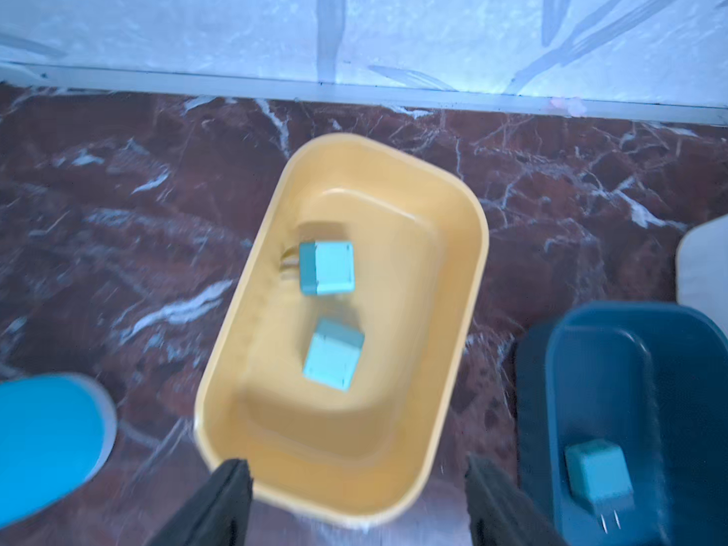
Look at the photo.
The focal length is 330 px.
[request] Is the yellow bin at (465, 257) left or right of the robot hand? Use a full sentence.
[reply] The lateral correction needed for the yellow bin at (465, 257) is to the right.
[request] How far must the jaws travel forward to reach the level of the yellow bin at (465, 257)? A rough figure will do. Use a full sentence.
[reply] Along where the gripper points, the separation between its tips and the yellow bin at (465, 257) is 19 cm.
